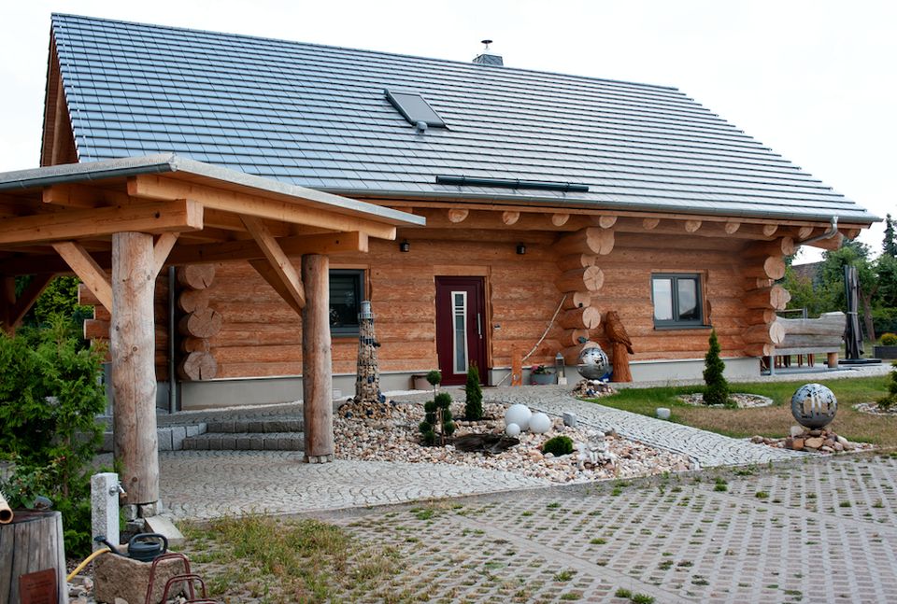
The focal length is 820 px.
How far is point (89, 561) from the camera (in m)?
4.47
